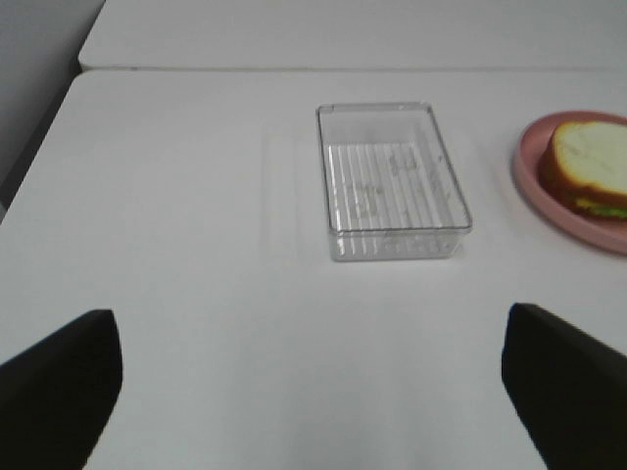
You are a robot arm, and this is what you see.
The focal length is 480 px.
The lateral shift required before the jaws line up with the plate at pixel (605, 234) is 28.4 cm to the right.
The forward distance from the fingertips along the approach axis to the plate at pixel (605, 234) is 32.1 cm.
